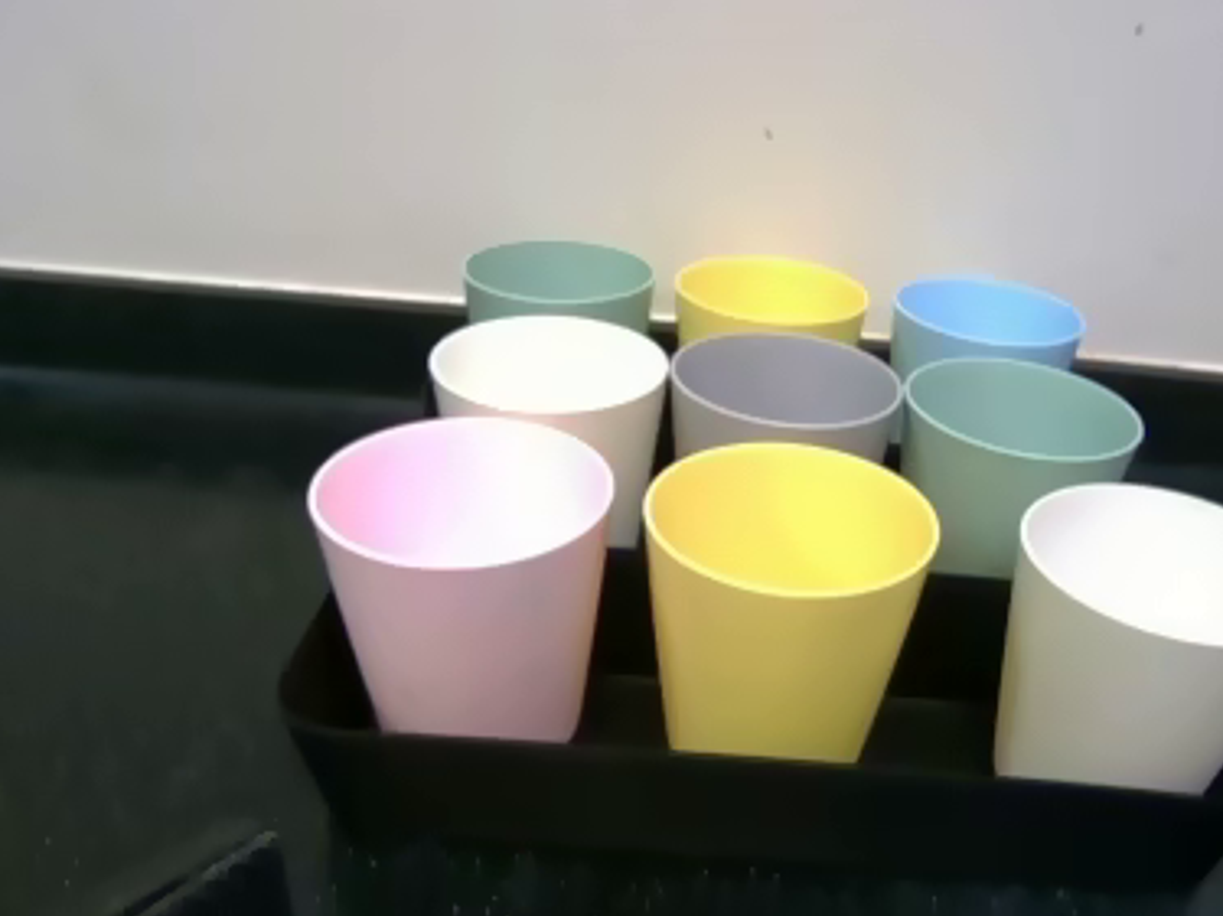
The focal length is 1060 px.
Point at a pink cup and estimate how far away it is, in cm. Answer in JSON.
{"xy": [458, 500], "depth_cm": 29.6}
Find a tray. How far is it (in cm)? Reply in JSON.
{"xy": [914, 813], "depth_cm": 26.5}
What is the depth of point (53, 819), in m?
0.279
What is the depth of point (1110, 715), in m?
0.253
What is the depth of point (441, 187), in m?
0.449
